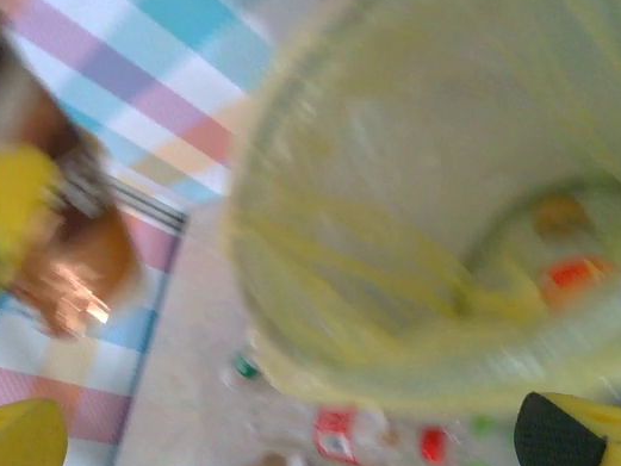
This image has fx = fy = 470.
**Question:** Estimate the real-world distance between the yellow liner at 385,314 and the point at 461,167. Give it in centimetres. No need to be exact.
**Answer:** 15 centimeters.

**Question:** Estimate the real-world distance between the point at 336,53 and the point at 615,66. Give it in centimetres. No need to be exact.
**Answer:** 17 centimeters.

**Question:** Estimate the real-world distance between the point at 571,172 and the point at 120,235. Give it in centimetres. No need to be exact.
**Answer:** 39 centimeters.

